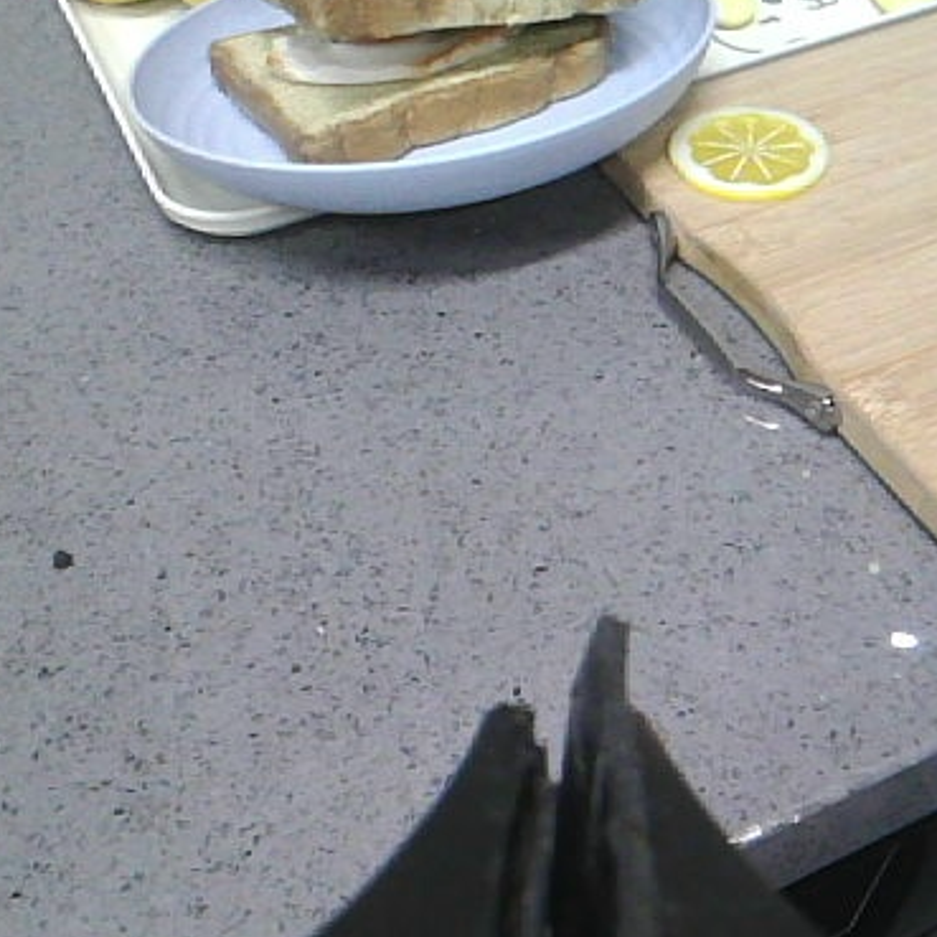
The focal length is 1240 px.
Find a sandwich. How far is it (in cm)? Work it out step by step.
Location: (405, 57)
Edges: (212, 62), (605, 62)
Size in pixels = 605 - 212 = 393 px
Actual size ≈ 15.4 cm
Distance = focal length × actual size / size in pixels = 1240 × 15.4 / 393 = 48.6 cm
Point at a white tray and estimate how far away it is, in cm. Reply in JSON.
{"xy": [793, 6], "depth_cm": 56.2}
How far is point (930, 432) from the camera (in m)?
0.363
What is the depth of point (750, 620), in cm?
34.1
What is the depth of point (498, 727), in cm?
11.8
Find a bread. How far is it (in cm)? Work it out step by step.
Location: (326, 125)
Edges: (234, 100), (594, 83)
Size in pixels = √((594 - 234)² + (100 - 83)²) = 360 px
Actual size ≈ 13.8 cm
Distance = focal length × actual size / size in pixels = 1240 × 13.8 / 360 = 47.5 cm
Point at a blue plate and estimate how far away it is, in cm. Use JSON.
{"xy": [658, 36], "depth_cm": 48.8}
